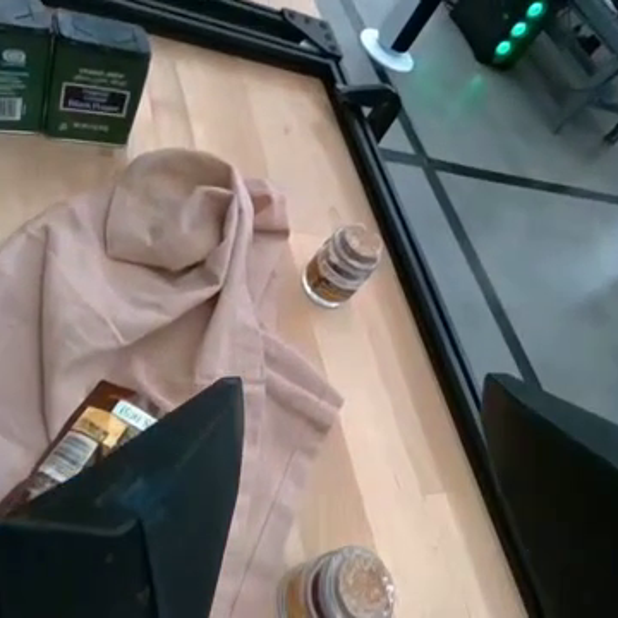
- Taking the beige-pink cloth at 121,297 as the fixed target, in which direction, right or left, must the tan-lidded jar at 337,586 travel within the frame?
= left
- To bring the dark green box at 100,45 to the tan-lidded jar, is the motion to the right or to the left in the image?
= right
- In the camera frame, which vertical direction should the end effector take to move away from the dark green box at 100,45: up or down?
= down
- In the camera image, is the tan-lidded jar up or down from the dark green box at 100,45?
= down
- Vertically in the image, from the beige-pink cloth at 121,297 to the tan-lidded jar: up or down?
= down
